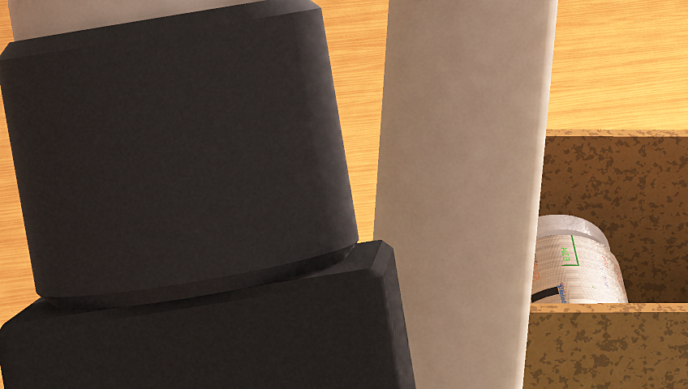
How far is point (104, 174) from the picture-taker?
46.2 cm

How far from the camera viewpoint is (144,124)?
0.46 meters

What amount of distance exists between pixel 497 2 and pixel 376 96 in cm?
278.2

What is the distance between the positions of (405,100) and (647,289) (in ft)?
2.00

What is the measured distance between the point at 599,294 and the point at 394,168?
1.567ft

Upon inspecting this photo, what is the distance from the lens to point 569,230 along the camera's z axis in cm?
131.5

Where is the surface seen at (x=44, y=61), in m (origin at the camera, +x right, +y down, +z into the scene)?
(-0.054, -0.024, 0.465)

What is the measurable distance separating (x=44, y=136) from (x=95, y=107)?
13 mm

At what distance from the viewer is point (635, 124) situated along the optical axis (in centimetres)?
352.8

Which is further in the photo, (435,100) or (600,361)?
(600,361)

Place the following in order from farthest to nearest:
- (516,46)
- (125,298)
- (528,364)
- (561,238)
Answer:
1. (561,238)
2. (528,364)
3. (516,46)
4. (125,298)

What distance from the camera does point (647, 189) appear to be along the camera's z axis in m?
1.37

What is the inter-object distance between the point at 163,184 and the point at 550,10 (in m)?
0.36

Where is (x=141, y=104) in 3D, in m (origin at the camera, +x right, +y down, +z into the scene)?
(-0.036, -0.016, 0.459)

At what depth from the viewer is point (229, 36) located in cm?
46.1

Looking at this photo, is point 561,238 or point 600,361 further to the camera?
point 561,238

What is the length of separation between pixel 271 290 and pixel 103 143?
0.04m

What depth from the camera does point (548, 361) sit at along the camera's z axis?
1188 millimetres

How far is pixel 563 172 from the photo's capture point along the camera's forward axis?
1.36m

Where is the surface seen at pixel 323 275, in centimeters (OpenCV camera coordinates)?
(-0.4, 1.5, 46.5)

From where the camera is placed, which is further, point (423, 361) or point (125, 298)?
point (423, 361)

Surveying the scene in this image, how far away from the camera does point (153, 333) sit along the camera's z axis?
1.527ft

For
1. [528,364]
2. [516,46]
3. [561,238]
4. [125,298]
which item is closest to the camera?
[125,298]
